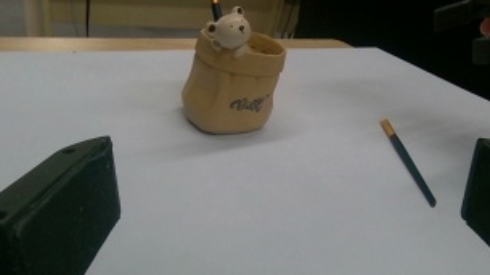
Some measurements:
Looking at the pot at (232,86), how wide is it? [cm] It's about 7.3 cm across.
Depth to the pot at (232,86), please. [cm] Roughly 28.3 cm from the viewpoint.
